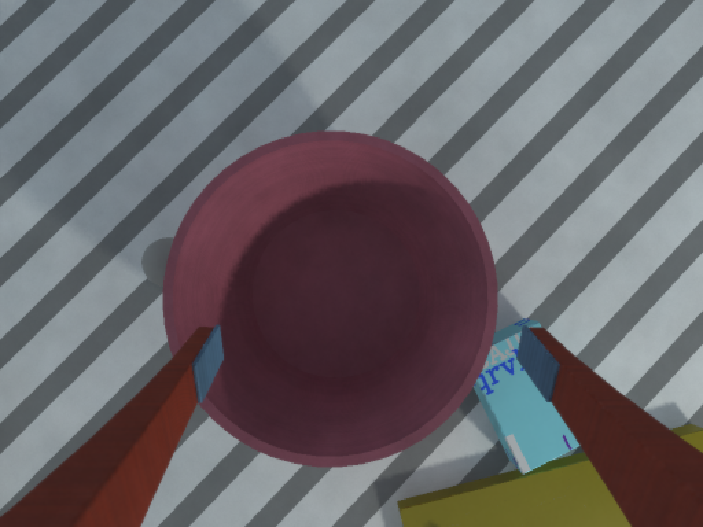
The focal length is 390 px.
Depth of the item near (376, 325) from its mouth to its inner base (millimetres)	68
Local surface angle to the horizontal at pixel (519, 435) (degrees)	0
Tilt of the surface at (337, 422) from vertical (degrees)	17
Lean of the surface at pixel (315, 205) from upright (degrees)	20
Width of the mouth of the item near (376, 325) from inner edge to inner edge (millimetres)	154
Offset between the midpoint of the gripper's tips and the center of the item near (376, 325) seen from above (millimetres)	23
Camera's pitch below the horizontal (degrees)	86
